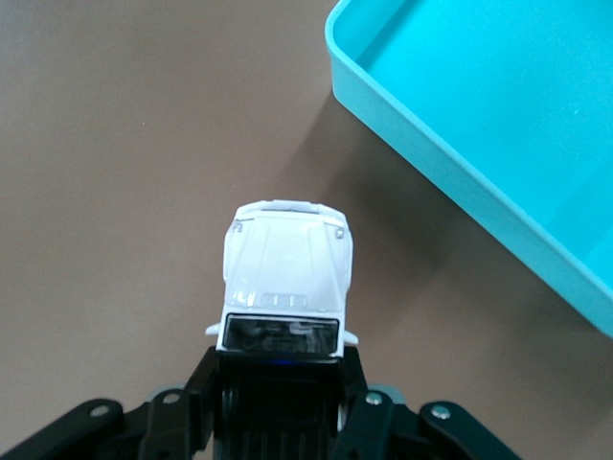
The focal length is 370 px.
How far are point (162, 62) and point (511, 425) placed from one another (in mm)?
397

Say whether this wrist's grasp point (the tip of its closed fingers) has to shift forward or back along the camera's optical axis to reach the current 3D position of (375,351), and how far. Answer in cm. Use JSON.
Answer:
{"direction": "forward", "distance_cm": 13.0}

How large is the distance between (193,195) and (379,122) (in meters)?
0.15

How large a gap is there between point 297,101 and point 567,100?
0.668 feet

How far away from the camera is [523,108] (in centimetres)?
27.7

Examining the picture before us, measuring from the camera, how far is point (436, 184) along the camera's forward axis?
0.28 m

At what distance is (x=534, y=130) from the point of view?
0.28 metres

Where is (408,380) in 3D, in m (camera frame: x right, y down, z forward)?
(0.080, 0.120, 0.297)

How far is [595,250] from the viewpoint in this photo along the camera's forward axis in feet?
0.95

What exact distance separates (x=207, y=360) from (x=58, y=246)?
211 mm

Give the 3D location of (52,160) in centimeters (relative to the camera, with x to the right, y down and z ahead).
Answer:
(-19.3, -5.3, 27.7)

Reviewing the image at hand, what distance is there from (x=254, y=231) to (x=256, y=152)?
153 mm

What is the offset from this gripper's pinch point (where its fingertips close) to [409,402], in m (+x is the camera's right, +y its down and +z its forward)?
(0.092, 0.079, 0.135)

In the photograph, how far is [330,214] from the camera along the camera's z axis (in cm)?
14.8

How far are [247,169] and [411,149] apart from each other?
120 millimetres

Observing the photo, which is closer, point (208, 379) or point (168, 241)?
point (208, 379)

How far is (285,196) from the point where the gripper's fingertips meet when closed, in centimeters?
14.6

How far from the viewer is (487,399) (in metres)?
0.30

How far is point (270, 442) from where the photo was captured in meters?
0.13

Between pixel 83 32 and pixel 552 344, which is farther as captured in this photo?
pixel 552 344

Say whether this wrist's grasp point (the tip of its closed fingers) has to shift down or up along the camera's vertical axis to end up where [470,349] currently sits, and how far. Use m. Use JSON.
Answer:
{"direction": "down", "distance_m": 0.035}

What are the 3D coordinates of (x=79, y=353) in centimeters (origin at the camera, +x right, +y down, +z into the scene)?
(-18.1, 9.6, 29.1)

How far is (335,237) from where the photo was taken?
14.1 cm

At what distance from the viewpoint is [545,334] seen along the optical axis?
29.6 cm
